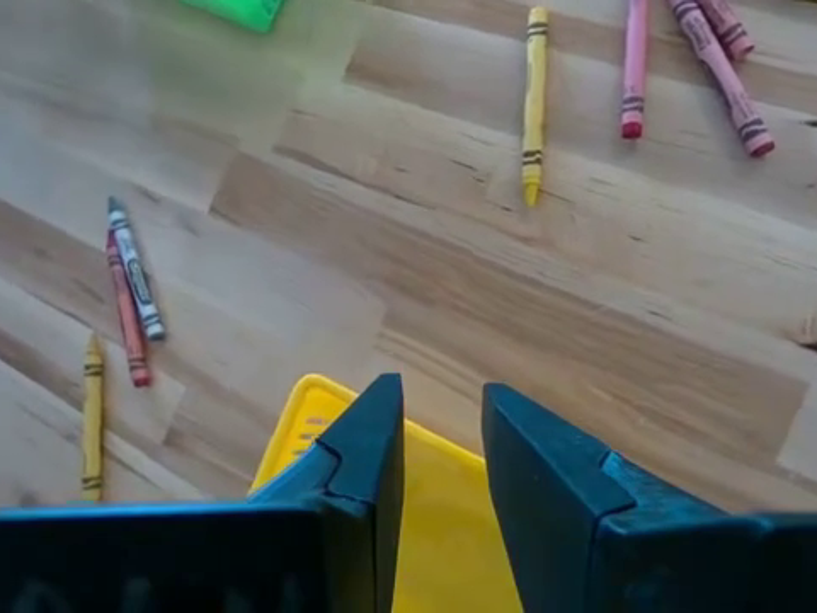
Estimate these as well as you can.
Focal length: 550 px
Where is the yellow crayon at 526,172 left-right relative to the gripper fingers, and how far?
4.4 cm right
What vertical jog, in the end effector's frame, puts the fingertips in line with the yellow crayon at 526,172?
2.5 cm up
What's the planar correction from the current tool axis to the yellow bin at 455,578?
1.1 cm right and 13.7 cm down
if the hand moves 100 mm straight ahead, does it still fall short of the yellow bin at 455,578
no
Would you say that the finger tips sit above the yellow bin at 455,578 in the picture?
yes
